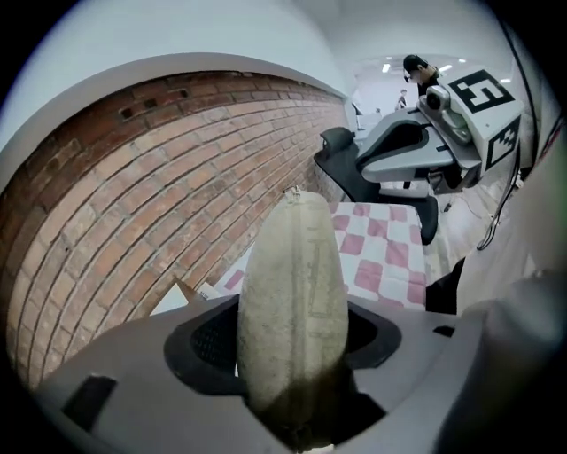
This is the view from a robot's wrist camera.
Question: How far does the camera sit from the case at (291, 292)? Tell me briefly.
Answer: 6.8cm, roughly.

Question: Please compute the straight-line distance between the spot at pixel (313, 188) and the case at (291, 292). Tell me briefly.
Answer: Close to 102.9cm.

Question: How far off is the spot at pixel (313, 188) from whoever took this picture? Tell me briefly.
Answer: 100.9cm from the camera.

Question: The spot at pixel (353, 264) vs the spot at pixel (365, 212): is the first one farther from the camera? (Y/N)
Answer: N

